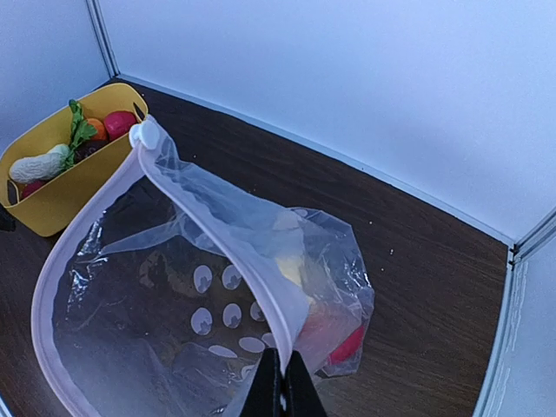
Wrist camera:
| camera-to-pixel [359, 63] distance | 16.3 inches |
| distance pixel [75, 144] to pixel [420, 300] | 25.6 inches |
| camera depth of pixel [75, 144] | 17.9 inches |
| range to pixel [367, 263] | 16.5 inches |
